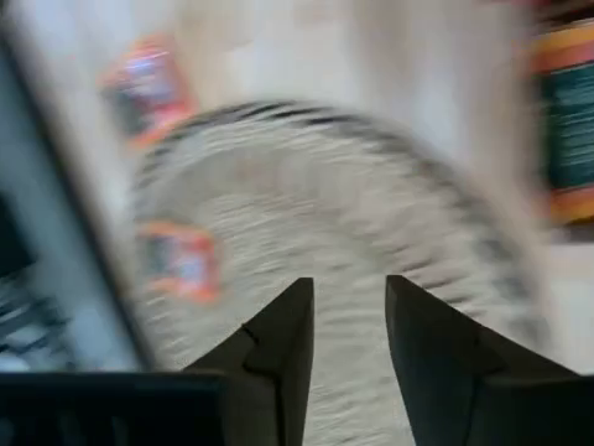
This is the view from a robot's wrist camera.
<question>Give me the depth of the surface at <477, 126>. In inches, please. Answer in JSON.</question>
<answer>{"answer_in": 8.0}</answer>
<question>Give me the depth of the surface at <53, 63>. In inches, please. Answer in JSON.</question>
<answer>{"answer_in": 14.5}</answer>
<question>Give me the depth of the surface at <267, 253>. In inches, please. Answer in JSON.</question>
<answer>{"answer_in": 12.2}</answer>
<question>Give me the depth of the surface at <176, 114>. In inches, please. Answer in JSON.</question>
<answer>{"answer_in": 12.2}</answer>
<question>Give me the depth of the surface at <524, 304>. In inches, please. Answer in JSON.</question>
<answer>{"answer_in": 8.8}</answer>
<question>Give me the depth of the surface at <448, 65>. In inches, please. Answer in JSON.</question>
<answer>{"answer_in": 7.9}</answer>
